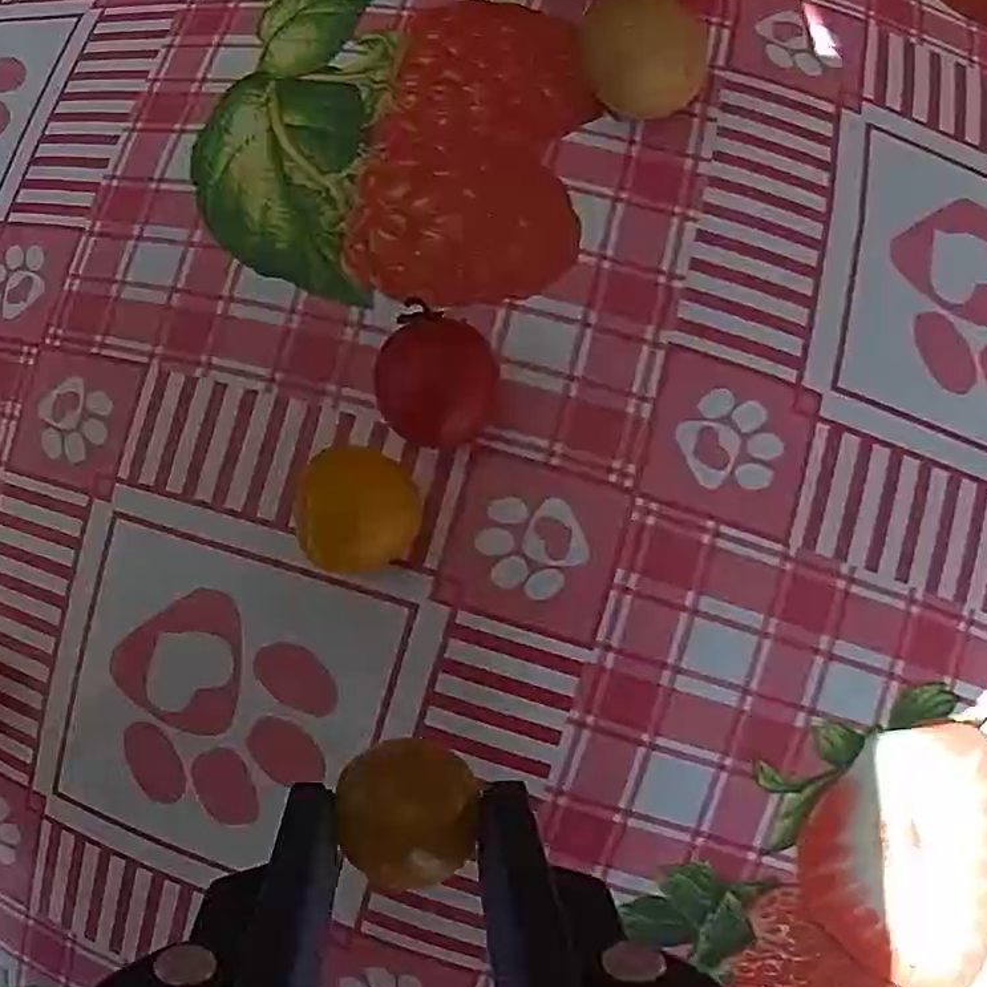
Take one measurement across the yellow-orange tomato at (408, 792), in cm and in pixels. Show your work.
Physical size: about 2.4 cm
Edges: (393, 895), (417, 737)
Size in the image = sqrt((417 - 393)^2 + (895 - 737)^2) = 160 px
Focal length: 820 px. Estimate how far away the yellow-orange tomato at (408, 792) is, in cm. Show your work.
Depth = focal length * physical size / size in the image = 820 * 2.4 / 160 = 12.3 cm
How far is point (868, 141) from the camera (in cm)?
12.7
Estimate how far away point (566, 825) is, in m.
0.14
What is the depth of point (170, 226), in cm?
15.5
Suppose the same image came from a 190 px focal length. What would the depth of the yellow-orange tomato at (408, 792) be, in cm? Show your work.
Depth = focal length * physical size / size in the image = 190 * 2.4 / 160 = 2.9 cm
